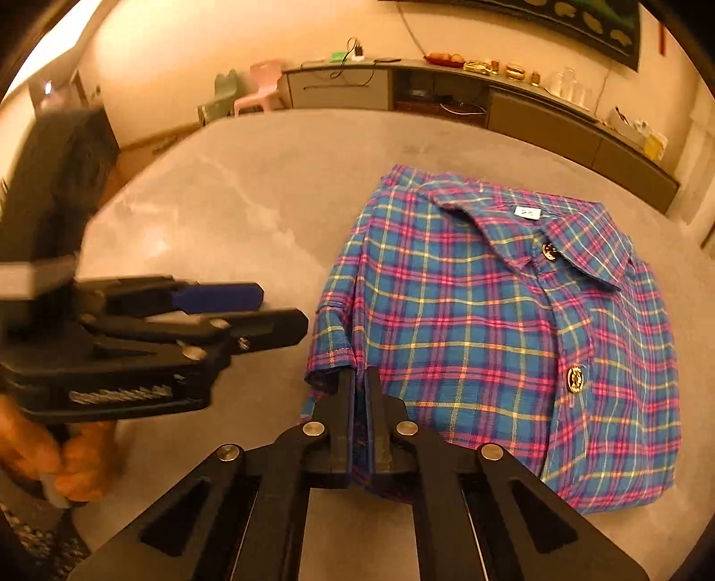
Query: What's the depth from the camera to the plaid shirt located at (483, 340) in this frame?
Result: 12.1 cm
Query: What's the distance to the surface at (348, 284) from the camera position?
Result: 14.2 cm
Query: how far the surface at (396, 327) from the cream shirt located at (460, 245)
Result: There isn't a cream shirt in this view.
